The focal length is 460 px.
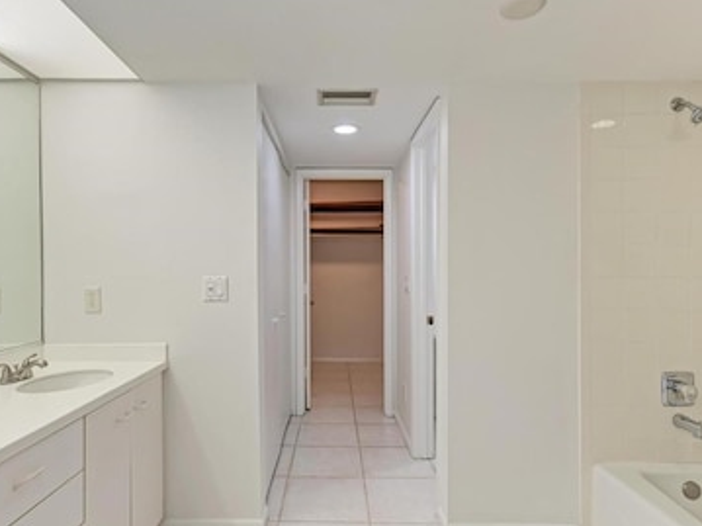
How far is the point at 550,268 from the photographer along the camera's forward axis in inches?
87.6

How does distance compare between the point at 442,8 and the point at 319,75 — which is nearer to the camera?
the point at 442,8

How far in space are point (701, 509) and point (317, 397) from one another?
3.02 metres

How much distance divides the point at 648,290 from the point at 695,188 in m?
0.51

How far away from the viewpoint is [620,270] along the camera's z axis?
87.7 inches

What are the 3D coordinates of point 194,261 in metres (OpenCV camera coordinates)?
(-0.74, -0.01, 2.10)

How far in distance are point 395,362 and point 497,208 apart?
2064mm

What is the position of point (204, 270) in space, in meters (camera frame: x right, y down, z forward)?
(-0.70, 0.04, 2.11)

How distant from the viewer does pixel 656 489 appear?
6.58ft

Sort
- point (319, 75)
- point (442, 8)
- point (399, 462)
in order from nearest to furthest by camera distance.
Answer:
point (442, 8) → point (319, 75) → point (399, 462)

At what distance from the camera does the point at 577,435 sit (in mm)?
2225

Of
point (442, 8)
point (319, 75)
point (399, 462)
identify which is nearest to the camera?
point (442, 8)

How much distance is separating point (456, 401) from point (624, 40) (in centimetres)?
163

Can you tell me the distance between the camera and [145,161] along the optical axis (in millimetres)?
2090

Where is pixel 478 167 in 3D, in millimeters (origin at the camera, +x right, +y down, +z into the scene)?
(580, -446, 2217)

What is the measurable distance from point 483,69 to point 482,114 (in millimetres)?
218

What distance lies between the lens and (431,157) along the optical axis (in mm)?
2964

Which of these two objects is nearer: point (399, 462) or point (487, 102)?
point (487, 102)

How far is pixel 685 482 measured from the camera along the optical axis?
2.14 metres

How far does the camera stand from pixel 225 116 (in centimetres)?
212

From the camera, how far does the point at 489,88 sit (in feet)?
7.27

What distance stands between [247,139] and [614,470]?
7.36 feet

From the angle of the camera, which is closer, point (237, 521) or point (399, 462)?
point (237, 521)
